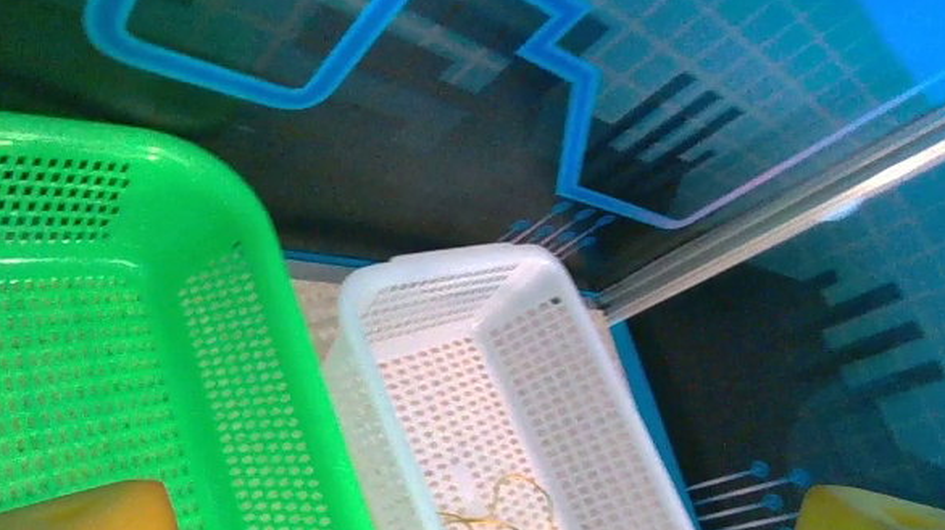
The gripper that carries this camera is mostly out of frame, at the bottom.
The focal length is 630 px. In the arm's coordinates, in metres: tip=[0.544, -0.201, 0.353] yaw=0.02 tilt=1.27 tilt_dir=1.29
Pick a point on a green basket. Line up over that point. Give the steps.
Green basket: at (136, 345)
Going straight down, the gripper lands: below the image
Error right in the image ≈ -0.003 m
Error up in the image ≈ 0.184 m
Image right, in the arm's axes = (cos(yaw), sin(yaw)) = (cos(0.02), sin(0.02)) = (1.000, 0.020)
Image up, in the arm's axes = (-sin(yaw), cos(yaw)) = (-0.020, 1.000)
Move = error right * image right + error up * image up = -0.003 * (1.000, 0.020) + 0.184 * (-0.020, 1.000) = (-0.007, 0.184) m
Goal = tip + move = (0.544, -0.201) + (-0.007, 0.184) = (0.537, -0.017) m
Distance to move = sqrt((-0.007)^2 + 0.184^2) = 0.184 m
Lined up to begin with (within 0.02 m)? 0.184 >= 0.02, so no
